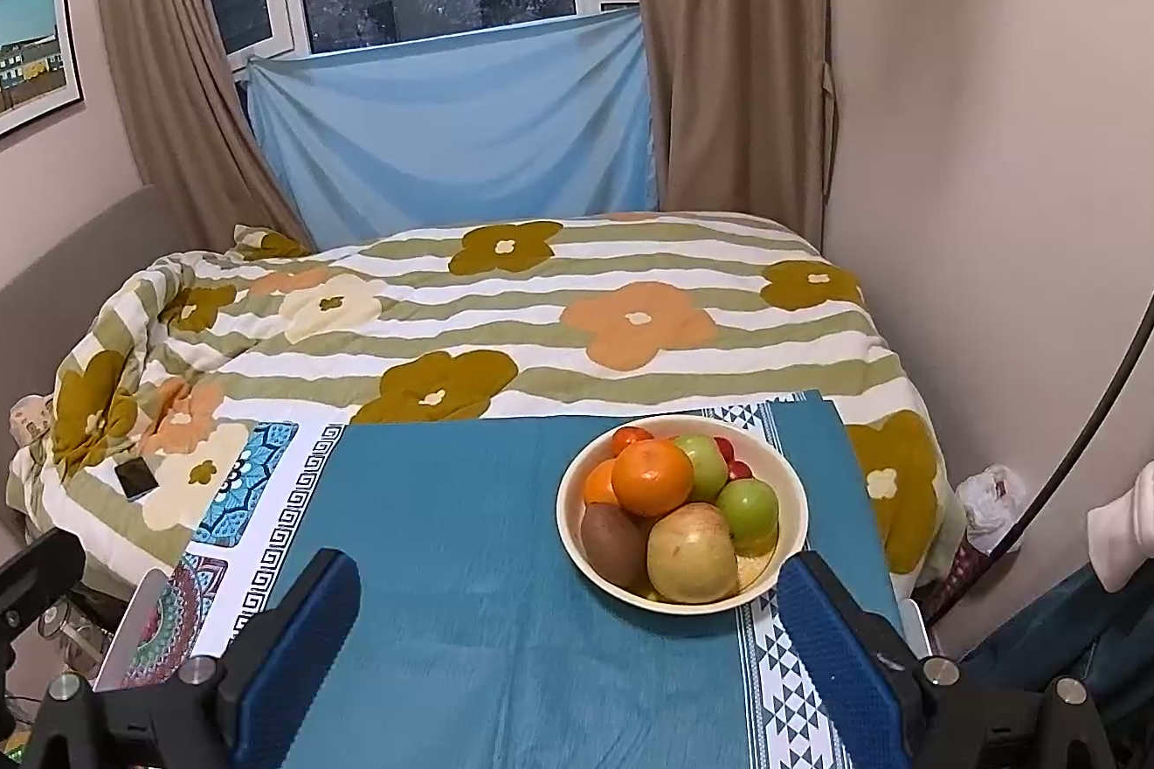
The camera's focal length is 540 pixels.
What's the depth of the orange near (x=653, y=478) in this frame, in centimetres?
Somewhere near 36.1 cm.

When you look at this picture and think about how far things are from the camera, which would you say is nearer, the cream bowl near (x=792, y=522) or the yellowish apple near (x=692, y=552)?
The yellowish apple sits closer.

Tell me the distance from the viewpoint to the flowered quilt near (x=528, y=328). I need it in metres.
Depth: 1.007 m.

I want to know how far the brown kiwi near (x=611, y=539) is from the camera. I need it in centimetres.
Estimated at 36.1 cm.

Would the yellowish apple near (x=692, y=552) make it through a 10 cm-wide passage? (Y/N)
Y

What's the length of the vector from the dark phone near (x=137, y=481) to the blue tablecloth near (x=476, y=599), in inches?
It comes to 33.2 in.

